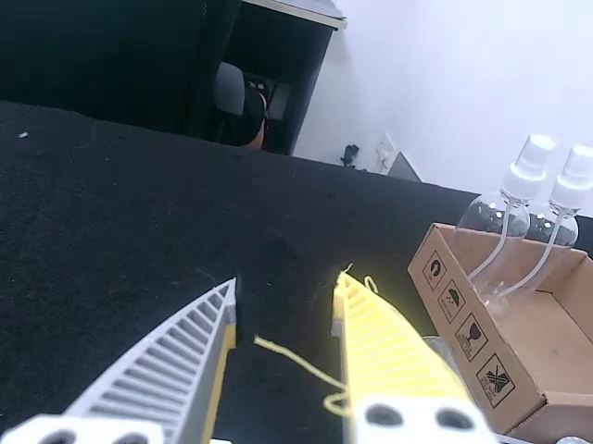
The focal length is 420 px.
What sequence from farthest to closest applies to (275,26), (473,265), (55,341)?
(275,26) → (473,265) → (55,341)

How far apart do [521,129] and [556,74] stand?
0.473 ft

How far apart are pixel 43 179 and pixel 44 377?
211 millimetres

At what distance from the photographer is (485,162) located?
1160 millimetres

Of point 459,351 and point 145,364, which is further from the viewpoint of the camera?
point 459,351

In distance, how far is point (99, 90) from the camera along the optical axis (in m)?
0.692

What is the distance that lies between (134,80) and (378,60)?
1.278 m

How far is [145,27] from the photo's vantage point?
2.106 feet

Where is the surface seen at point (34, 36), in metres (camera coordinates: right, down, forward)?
(-0.376, -0.272, 0.628)

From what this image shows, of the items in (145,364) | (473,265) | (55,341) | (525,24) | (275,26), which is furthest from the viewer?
(275,26)

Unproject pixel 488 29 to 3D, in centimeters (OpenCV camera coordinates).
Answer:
(57.5, -54.3, 120.7)

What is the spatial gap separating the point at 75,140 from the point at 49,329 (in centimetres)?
25.5

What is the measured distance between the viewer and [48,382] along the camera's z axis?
247 mm

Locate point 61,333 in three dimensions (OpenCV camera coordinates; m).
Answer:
(-0.146, 0.074, 0.274)

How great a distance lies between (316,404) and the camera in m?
0.276

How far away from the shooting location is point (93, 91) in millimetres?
692

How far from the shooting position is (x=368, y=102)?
181.4cm

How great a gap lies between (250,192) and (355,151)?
1511 millimetres

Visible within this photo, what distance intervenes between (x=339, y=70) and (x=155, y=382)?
5.878 feet

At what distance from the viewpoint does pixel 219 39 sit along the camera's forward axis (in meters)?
0.668

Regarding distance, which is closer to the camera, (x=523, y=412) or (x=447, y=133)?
(x=523, y=412)

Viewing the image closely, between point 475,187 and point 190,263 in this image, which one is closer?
point 190,263

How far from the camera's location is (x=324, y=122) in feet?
6.100
